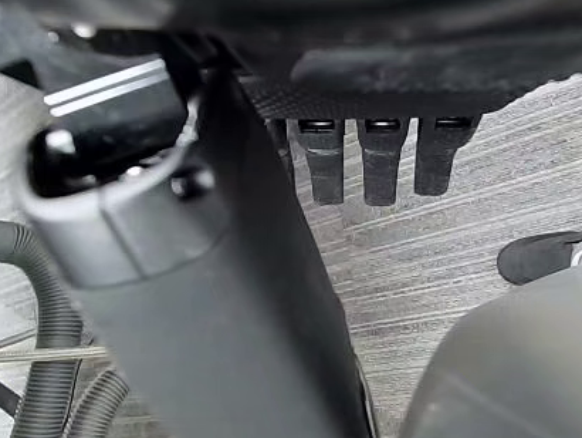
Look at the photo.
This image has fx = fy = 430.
Prompt: which is nearer, point (x=436, y=182) or point (x=537, y=215)
Response: Of point (x=537, y=215) and point (x=436, y=182), the one nearer the lens is point (x=436, y=182).

Prompt: Is it point (x=325, y=90) or point (x=403, y=322) that's closer to the camera?
Response: In the depth comparison of point (x=325, y=90) and point (x=403, y=322), the closer one is point (x=325, y=90).

Prompt: Guess how far point (x=544, y=414) is from the lens. Report lengths in meters.
Response: Along the camera's viewing axis, point (x=544, y=414) is 0.124 meters out.

Prompt: Depth of point (x=95, y=184) from the viewer in meters?
Response: Point (x=95, y=184) is at a depth of 0.052 meters.

Prompt: Point (x=207, y=326) — depth in meters?
Response: Point (x=207, y=326) lies at roughly 0.052 meters from the camera.

Prompt: Estimate, in the real 3D scene, the distance from point (x=207, y=326) to point (x=544, y=414). Report lengths in meters.
Response: The estimated distance from point (x=544, y=414) to point (x=207, y=326) is 0.125 meters.

Prompt: Not the pixel distance, the real one: how far is point (x=436, y=182) from point (x=95, y=184) in meters?
Response: Measured point to point, point (x=436, y=182) and point (x=95, y=184) are 0.126 meters apart.

